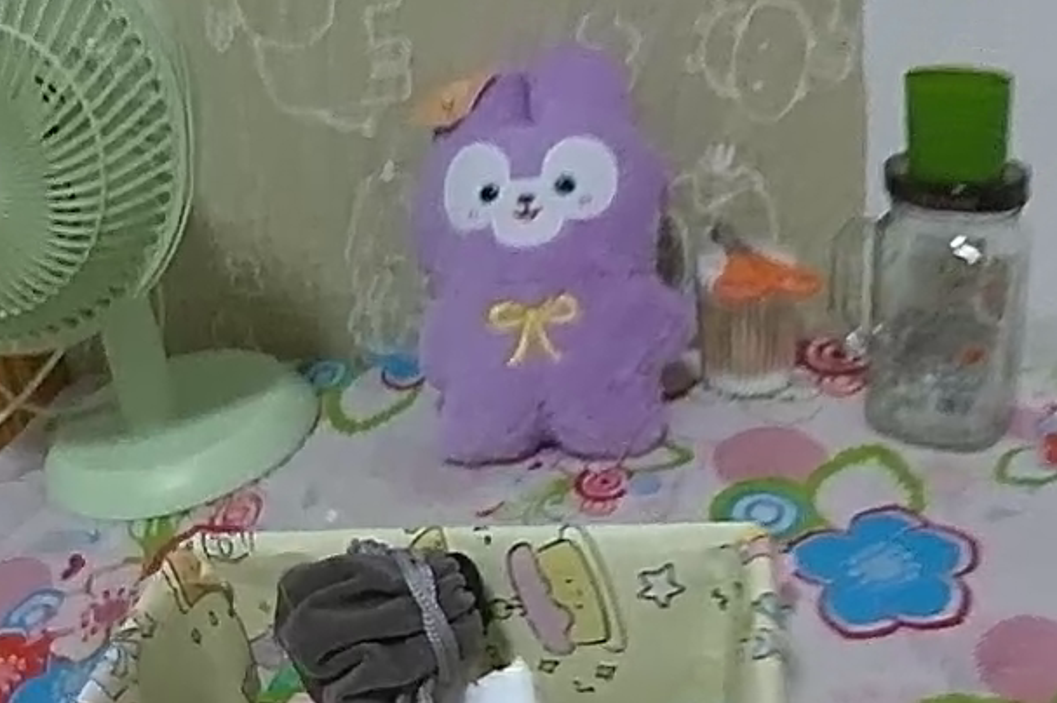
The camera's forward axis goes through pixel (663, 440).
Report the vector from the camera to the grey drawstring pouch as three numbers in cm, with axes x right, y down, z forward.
(-7.8, 5.1, 29.1)
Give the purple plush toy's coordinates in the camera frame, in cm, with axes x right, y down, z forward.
(-6.1, -9.4, 52.2)
